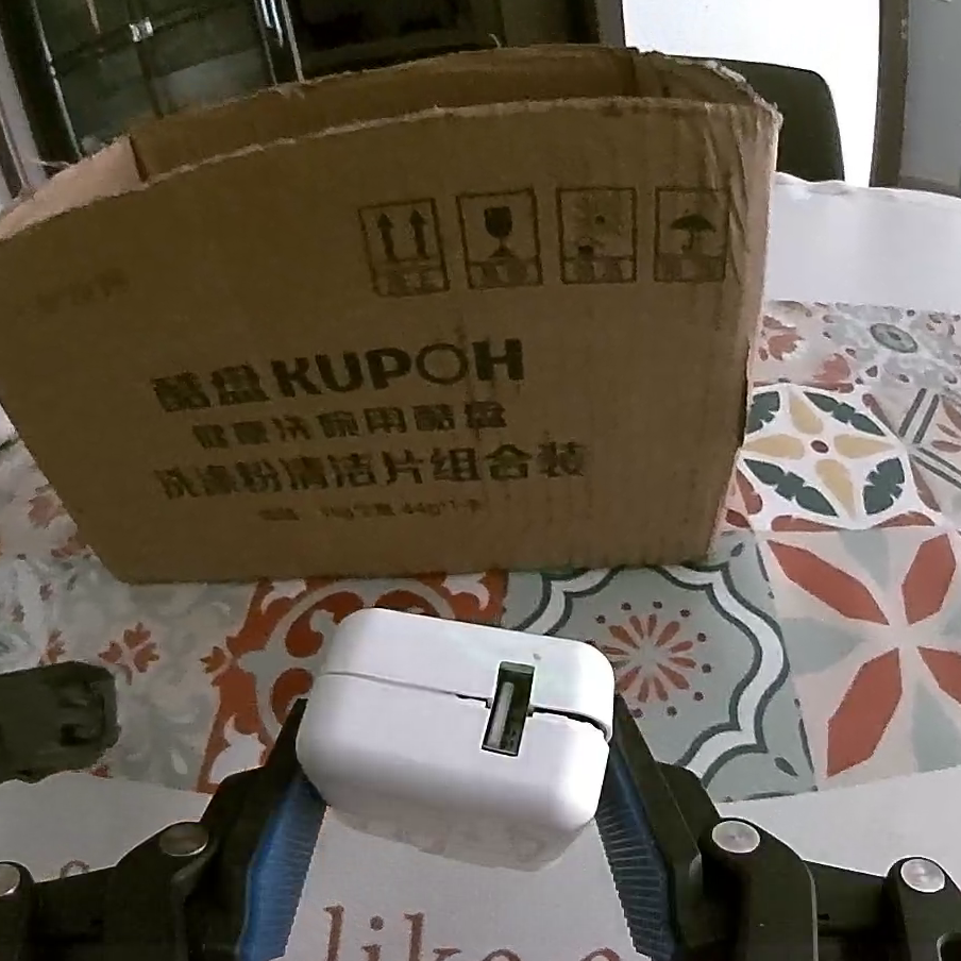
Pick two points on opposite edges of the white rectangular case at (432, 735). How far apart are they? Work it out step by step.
True span ≈ 4.2 cm
Edge pixels: (304, 713), (606, 766)
Span in pixels = √((606 - 304)² + (766 - 713)²) = 307 px
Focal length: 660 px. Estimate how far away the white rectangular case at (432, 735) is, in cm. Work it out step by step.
Distance from the camera = focal length × true span / span in pixels = 660 × 4.2 / 307 = 9.0 cm
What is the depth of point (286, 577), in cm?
23.1
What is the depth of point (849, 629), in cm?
18.5
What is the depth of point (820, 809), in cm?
14.9
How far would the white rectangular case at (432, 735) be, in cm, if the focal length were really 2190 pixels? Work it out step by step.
Distance from the camera = focal length × true span / span in pixels = 2190 × 4.2 / 307 = 30.0 cm
